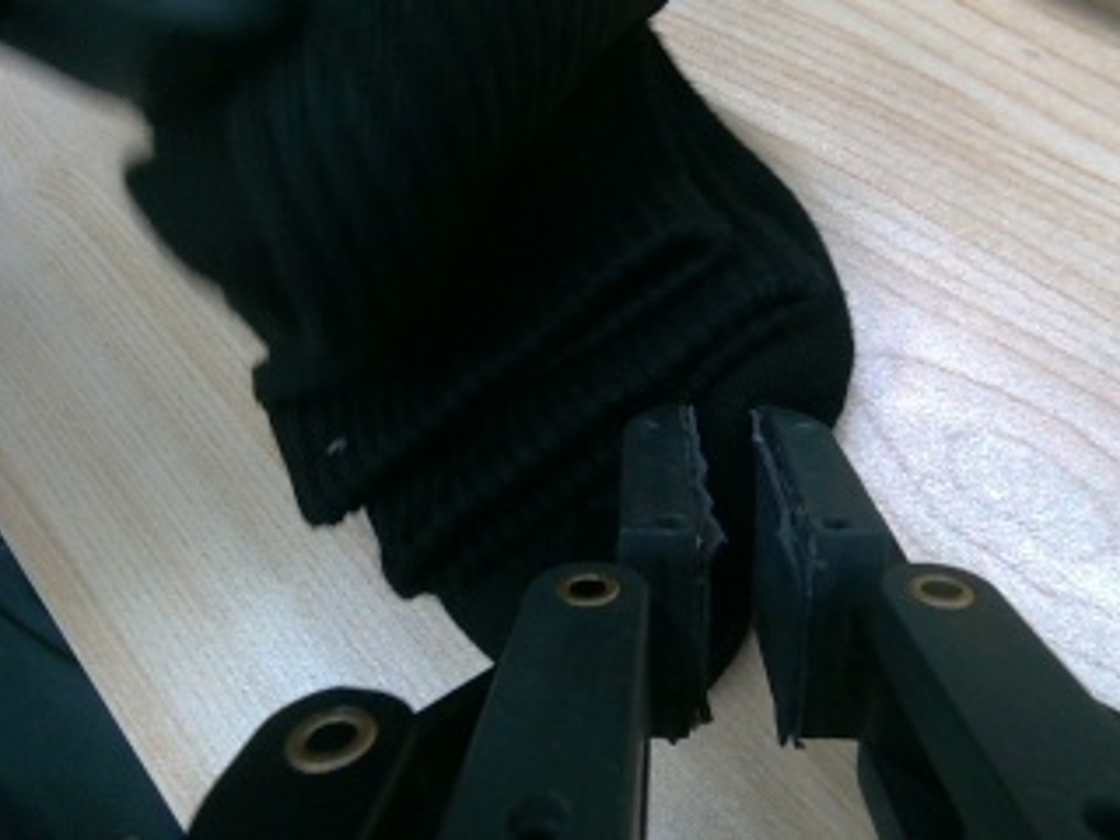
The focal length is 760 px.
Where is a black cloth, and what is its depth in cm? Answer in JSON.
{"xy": [516, 257], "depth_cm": 10.0}
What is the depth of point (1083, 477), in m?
0.106
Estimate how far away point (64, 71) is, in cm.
6.5
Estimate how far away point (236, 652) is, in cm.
13.3
